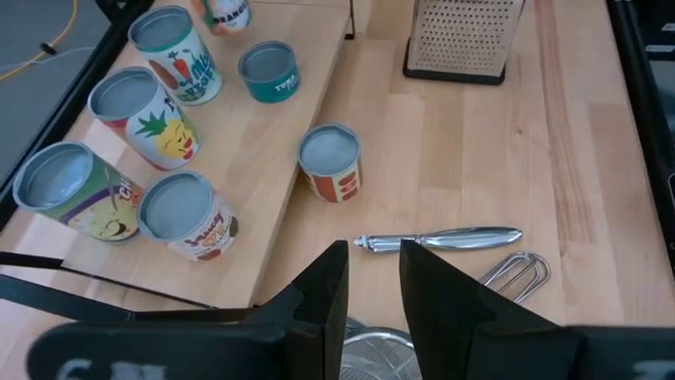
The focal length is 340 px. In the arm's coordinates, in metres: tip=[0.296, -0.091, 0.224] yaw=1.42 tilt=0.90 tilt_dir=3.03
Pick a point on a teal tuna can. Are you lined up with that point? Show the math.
Teal tuna can: at (268, 72)
Where the gripper would land if lowered vertically: (364, 342)
Error right in the image ≈ -0.099 m
Error up in the image ≈ 0.271 m
Image right, in the arm's axes = (cos(yaw), sin(yaw)) = (cos(1.42), sin(1.42)) = (0.150, 0.989)
Image up, in the arm's axes = (-sin(yaw), cos(yaw)) = (-0.989, 0.150)
Move = error right · image right + error up · image up = -0.099 · (0.150, 0.989) + 0.271 · (-0.989, 0.150) = (-0.283, -0.057) m
Target = tip + move = (0.296, -0.091) + (-0.283, -0.057) = (0.013, -0.148) m
Distance to move = √((-0.283)² + (-0.057)²) = 0.289 m
Lined up (within 0.02 m)? 0.289 ≥ 0.02, so no
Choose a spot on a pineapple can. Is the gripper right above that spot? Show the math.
Pineapple can: at (148, 116)
Where the gripper would land if lowered vertically: (364, 342)
Error right in the image ≈ -0.185 m
Error up in the image ≈ 0.171 m
Image right, in the arm's axes = (cos(yaw), sin(yaw)) = (cos(1.42), sin(1.42)) = (0.150, 0.989)
Image up, in the arm's axes = (-sin(yaw), cos(yaw)) = (-0.989, 0.150)
Move = error right · image right + error up · image up = -0.185 · (0.150, 0.989) + 0.171 · (-0.989, 0.150) = (-0.197, -0.157) m
Target = tip + move = (0.296, -0.091) + (-0.197, -0.157) = (0.099, -0.248) m
Distance to move = √((-0.197)² + (-0.157)²) = 0.252 m
Lined up (within 0.02 m)? 0.252 ≥ 0.02, so no
